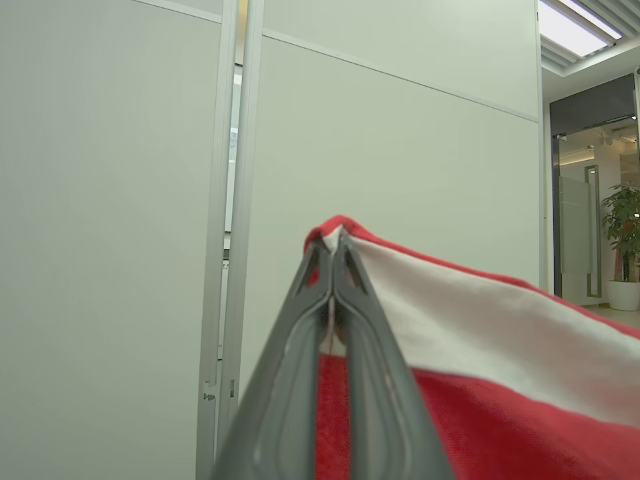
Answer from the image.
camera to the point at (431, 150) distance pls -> 34.0 inches
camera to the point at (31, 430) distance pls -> 20.7 inches
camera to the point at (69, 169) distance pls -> 21.4 inches
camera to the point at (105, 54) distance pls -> 22.0 inches
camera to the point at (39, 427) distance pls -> 20.9 inches
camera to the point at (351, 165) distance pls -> 30.5 inches
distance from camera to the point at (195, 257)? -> 25.0 inches
